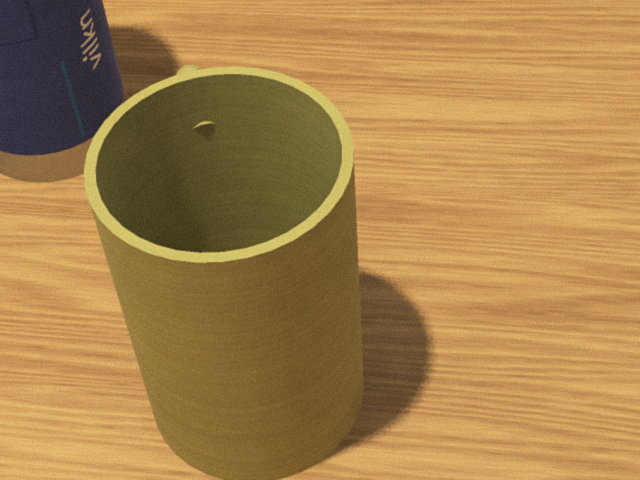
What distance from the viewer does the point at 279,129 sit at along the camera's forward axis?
13.22 inches

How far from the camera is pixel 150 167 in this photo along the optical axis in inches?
13.25

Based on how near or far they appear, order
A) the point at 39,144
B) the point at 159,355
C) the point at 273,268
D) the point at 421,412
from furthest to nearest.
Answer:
the point at 39,144 → the point at 421,412 → the point at 159,355 → the point at 273,268

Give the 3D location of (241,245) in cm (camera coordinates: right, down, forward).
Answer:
(-2.5, 0.2, 38.0)

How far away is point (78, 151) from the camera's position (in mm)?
444

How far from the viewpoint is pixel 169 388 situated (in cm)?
33.4

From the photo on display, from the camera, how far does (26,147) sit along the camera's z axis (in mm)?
436

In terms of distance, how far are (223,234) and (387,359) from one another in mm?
69

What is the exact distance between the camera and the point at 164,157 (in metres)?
0.339

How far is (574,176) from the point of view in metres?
0.439

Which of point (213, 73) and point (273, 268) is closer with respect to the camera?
point (273, 268)

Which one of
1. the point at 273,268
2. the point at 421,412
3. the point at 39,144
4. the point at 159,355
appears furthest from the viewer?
the point at 39,144

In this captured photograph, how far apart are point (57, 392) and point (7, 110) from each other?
0.106 m

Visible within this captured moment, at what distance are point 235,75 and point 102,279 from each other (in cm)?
12.4

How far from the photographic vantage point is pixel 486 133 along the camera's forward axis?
0.456 metres

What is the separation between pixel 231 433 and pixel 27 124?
0.502 ft

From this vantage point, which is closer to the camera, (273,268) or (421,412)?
(273,268)

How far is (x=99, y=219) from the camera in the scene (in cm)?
29.2

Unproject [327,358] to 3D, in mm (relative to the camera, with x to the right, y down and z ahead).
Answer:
(2, 33, 331)

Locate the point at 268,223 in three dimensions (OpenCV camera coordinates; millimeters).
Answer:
(-16, -5, 371)

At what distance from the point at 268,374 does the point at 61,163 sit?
0.164m

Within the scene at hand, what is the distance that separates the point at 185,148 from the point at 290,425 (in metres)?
0.086
